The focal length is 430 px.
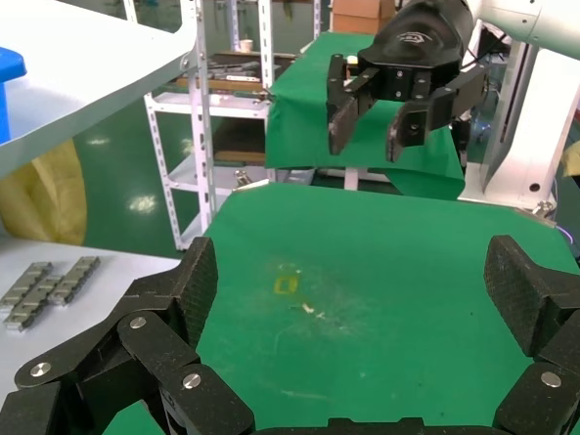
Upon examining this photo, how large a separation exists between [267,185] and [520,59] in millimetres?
1398

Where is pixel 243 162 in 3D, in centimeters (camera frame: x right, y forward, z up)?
(-20.8, 195.8, 24.9)

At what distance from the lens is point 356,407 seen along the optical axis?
0.44 m

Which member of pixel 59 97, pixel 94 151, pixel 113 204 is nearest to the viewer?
pixel 59 97

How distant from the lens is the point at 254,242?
0.68 m

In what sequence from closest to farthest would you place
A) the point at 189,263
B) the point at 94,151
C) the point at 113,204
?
1. the point at 189,263
2. the point at 113,204
3. the point at 94,151

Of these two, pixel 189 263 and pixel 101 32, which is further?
pixel 101 32

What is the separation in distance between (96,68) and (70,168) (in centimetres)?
39.3

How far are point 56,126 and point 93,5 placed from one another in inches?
193.14

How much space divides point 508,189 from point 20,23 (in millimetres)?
1888

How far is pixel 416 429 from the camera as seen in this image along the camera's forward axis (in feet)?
0.23

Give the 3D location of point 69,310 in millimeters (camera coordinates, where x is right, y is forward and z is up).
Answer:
(-355, 712, -151)

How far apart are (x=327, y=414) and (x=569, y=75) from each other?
1.75m

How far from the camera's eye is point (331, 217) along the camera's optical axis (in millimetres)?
744

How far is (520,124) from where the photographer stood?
1731mm

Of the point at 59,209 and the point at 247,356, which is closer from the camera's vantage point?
the point at 247,356

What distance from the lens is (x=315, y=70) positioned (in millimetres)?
1587

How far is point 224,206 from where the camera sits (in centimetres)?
76.6

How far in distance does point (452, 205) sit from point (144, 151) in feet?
7.93

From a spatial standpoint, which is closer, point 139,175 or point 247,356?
point 247,356

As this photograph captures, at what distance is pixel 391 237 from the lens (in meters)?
0.70

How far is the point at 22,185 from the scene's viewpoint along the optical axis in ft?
2.78

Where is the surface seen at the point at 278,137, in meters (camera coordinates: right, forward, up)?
(-0.035, 1.403, 0.262)
